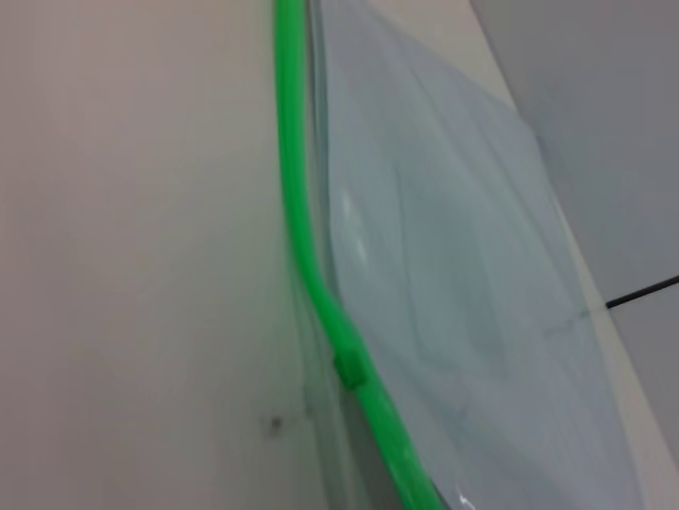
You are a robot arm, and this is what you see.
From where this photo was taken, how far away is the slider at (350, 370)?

23.2 cm

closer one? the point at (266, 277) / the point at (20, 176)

The point at (20, 176)

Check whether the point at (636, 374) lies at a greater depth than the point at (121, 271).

Yes

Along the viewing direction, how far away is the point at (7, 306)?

16.2 cm

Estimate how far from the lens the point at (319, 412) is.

21.7 cm

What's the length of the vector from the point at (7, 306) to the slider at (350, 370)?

11.5 cm

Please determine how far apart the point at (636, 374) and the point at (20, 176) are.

38.6 cm

